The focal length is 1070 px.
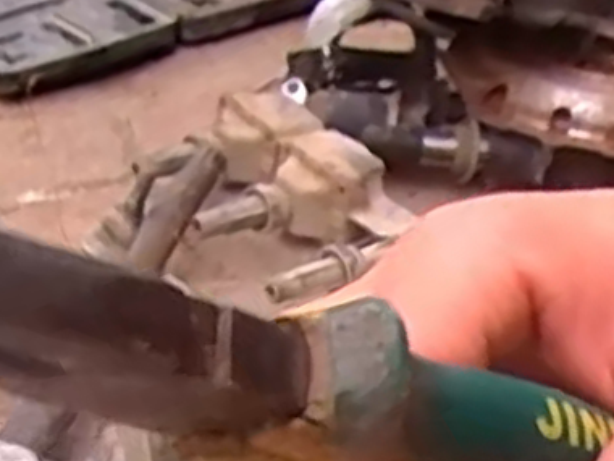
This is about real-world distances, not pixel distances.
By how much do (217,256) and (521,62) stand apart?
0.30 meters

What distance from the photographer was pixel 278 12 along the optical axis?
40.04 inches

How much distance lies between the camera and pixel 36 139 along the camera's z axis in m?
0.81

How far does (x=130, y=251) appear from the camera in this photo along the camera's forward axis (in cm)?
65.5

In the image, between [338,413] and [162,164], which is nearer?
[338,413]

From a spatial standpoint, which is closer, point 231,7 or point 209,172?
point 209,172

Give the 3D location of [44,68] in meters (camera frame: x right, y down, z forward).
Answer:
(-0.214, -0.132, 0.870)

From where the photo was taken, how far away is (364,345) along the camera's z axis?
14.9 centimetres

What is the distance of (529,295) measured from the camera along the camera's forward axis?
0.19 meters

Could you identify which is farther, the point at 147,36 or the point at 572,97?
the point at 147,36

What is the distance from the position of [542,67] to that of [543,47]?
15mm

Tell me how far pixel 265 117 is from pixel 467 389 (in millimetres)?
617

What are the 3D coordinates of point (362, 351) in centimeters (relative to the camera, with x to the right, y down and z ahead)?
(0.8, 1.7, 14.9)

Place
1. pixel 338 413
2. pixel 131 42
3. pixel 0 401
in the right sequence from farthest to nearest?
pixel 131 42 → pixel 0 401 → pixel 338 413

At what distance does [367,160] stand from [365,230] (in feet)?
0.16

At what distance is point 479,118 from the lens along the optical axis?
32.69 inches

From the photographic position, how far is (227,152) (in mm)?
773

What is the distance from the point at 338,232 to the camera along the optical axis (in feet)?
2.35

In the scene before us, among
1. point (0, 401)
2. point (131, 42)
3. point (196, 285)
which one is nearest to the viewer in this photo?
point (0, 401)

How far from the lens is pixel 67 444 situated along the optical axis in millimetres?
563

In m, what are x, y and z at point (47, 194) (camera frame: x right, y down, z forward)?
(-0.184, -0.026, 0.754)

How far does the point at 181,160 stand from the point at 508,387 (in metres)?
0.57

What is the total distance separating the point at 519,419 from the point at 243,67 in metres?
0.80
